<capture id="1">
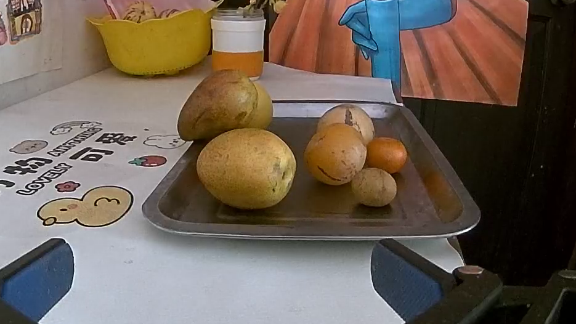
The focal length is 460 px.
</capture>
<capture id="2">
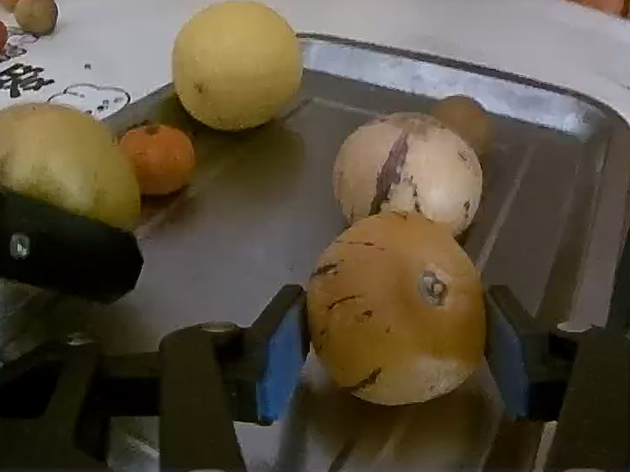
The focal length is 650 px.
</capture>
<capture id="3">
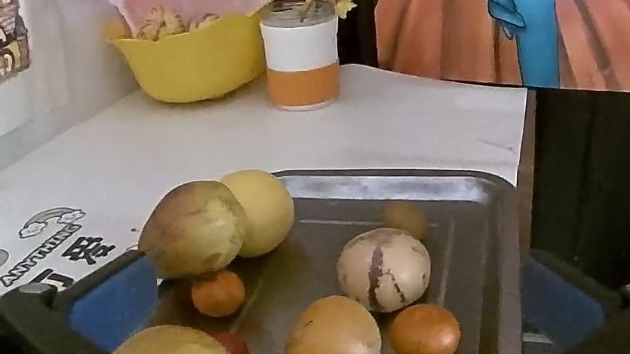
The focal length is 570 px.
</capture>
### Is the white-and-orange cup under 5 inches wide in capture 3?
yes

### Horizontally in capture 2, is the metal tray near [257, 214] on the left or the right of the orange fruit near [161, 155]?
right

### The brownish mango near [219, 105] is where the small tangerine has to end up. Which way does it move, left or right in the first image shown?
left

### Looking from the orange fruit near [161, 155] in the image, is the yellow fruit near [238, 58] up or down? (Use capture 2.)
up

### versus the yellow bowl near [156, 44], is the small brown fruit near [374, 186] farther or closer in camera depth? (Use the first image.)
closer

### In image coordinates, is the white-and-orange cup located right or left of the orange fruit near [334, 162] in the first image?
left

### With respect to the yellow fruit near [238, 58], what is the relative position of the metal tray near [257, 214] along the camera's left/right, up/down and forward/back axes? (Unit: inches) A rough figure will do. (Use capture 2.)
0 inches right, 2 inches down and 1 inch back

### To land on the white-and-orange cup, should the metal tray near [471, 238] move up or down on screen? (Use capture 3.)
up

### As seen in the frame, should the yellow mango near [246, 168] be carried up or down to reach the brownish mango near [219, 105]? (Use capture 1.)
up

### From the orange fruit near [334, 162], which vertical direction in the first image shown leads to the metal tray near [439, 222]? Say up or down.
down

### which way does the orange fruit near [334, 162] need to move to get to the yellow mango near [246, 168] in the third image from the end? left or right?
left

